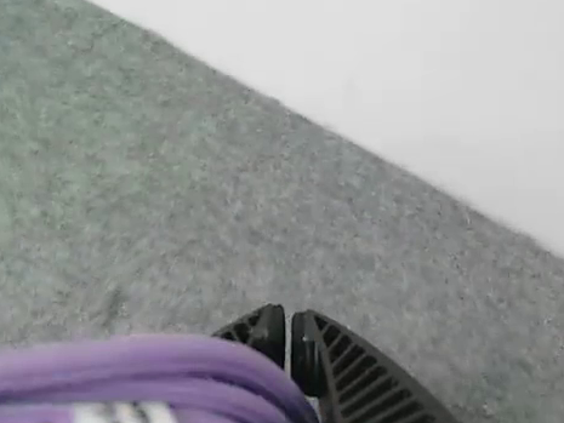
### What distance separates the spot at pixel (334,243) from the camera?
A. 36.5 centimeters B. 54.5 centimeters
A

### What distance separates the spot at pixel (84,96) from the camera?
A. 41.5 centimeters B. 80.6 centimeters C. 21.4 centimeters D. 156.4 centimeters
A

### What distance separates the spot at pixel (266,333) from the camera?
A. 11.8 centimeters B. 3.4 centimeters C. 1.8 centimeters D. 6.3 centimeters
A

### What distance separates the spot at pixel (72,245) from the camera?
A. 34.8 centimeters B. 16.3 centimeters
A

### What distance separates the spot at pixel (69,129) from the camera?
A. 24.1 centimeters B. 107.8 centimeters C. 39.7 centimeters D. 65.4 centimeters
C

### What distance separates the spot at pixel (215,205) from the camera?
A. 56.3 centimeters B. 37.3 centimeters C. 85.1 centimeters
B

